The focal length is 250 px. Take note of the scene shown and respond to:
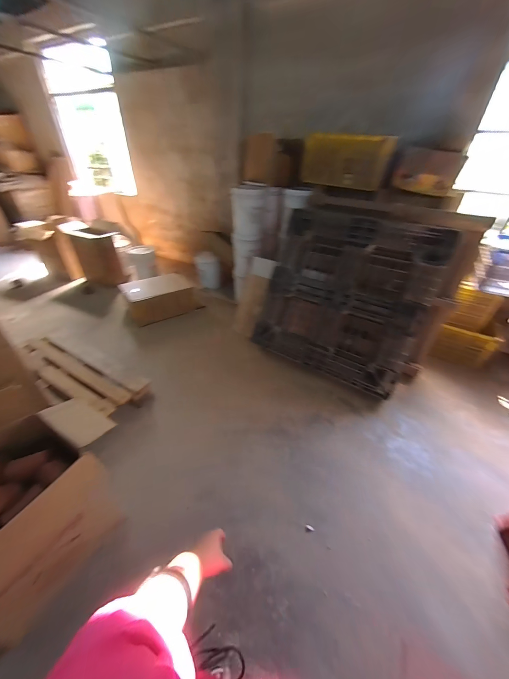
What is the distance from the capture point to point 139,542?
3.425 ft

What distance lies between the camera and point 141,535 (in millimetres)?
1058

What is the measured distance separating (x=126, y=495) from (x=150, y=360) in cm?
87.2

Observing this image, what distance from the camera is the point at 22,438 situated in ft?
2.79

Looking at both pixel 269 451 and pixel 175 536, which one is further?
pixel 269 451

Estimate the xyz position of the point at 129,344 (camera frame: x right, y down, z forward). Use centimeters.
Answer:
(-98.5, 3.6, 195.7)

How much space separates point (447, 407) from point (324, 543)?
3.855 feet

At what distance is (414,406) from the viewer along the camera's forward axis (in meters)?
1.59

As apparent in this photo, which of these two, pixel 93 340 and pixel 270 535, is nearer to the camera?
pixel 270 535

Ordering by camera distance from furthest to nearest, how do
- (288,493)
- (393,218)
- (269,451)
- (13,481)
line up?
(393,218)
(269,451)
(288,493)
(13,481)

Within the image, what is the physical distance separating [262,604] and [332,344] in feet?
4.78

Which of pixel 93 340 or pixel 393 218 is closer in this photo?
pixel 393 218

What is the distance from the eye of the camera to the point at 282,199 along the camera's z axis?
2.13 metres

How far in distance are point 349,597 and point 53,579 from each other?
3.371 ft

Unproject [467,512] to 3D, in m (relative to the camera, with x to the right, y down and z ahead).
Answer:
(1.002, 0.810, 1.167)

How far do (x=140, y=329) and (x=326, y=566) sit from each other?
2.02 meters

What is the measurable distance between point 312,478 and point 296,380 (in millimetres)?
648

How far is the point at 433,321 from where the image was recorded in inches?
64.04

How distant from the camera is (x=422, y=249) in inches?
59.99

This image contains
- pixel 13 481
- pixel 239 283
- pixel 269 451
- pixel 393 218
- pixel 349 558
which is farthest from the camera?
pixel 239 283

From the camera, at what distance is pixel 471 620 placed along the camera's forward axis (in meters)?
0.89

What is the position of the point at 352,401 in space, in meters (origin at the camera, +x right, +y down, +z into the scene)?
(0.651, 0.411, 1.652)

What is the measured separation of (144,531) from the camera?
106.8 centimetres
